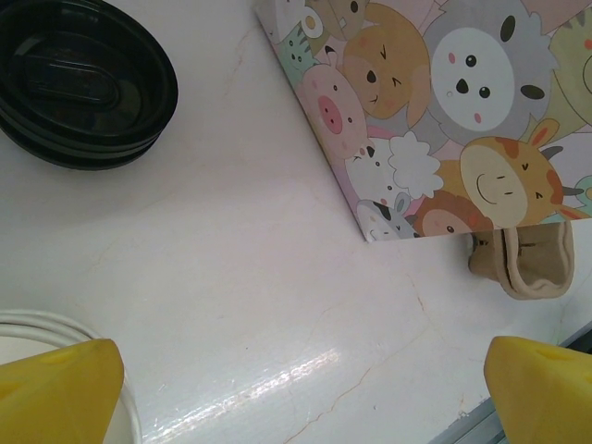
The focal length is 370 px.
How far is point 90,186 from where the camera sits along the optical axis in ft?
0.714

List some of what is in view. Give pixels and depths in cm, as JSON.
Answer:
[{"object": "table", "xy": [278, 277], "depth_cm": 26.9}]

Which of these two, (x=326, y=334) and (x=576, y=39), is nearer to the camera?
(x=576, y=39)

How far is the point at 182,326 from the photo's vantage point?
0.233 metres

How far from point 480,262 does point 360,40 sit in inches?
9.79

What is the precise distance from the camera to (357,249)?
1.003 feet

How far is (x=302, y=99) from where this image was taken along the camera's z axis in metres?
0.276

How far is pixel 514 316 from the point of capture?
39.7cm

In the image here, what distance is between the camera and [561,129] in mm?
148

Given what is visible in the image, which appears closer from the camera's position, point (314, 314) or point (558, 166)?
point (558, 166)

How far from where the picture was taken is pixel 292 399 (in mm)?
262

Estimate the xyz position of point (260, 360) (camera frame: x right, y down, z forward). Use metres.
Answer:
(-0.025, 0.097, 0.255)

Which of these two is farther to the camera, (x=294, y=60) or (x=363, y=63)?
(x=294, y=60)

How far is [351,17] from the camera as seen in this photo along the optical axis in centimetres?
20.3

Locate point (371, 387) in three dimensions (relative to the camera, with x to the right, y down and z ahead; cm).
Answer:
(6.1, 13.5, 29.6)

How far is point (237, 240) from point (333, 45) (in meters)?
0.142

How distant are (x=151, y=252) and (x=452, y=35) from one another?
204 millimetres

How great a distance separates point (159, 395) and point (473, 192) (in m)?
0.219
